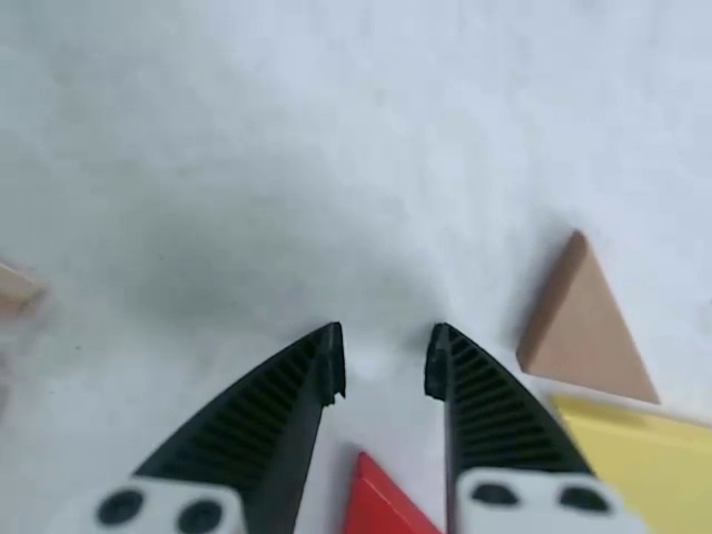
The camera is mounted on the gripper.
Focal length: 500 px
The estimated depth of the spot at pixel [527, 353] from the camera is 0.12 meters.
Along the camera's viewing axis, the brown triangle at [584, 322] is 0.11 meters out.
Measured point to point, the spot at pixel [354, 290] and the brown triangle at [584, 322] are 0.05 meters apart.
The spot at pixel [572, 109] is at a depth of 0.10 meters.
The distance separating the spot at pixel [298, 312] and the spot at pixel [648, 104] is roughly 0.09 meters.
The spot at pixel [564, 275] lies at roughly 0.11 meters from the camera.
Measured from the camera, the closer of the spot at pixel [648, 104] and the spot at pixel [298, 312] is the spot at pixel [648, 104].
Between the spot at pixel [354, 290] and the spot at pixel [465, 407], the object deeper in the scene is the spot at pixel [354, 290].
